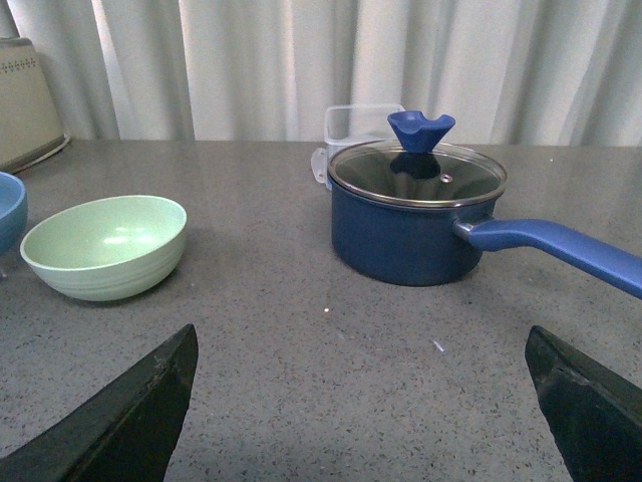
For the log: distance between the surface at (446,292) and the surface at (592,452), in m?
I get 0.297 m.
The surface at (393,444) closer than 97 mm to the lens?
No.
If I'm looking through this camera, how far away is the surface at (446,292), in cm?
It's about 36.8 cm away.
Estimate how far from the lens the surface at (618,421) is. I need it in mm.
That's 72 mm.
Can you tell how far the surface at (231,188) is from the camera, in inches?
Looks like 23.0 in.
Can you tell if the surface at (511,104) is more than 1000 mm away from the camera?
No.
